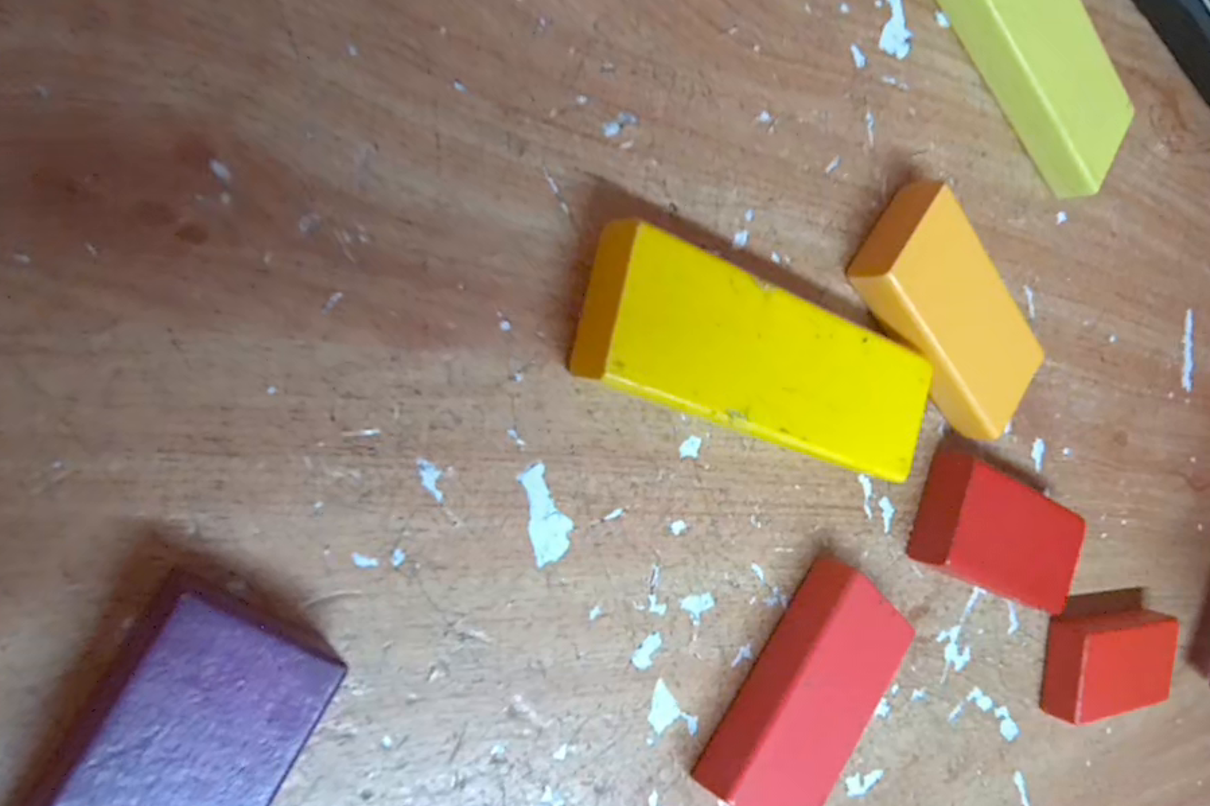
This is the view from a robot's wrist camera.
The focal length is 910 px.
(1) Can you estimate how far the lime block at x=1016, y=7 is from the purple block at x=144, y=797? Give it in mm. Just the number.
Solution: 240
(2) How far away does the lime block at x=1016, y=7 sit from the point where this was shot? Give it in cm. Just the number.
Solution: 22.3
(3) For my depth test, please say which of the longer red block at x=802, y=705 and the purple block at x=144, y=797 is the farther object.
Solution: longer red block
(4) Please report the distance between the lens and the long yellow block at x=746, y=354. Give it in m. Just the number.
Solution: 0.188
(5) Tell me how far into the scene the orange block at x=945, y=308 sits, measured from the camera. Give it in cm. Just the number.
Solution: 22.3
